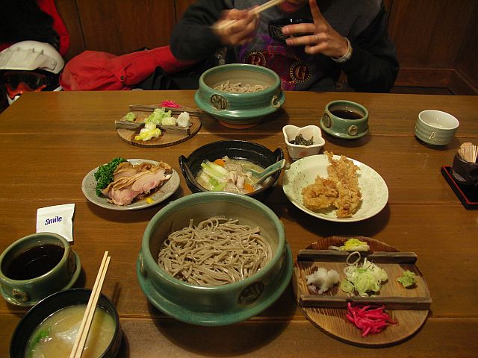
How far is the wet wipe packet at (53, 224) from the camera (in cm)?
63.7
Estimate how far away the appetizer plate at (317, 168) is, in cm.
68.9
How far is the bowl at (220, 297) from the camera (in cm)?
52.3
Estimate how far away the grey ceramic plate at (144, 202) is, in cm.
69.2
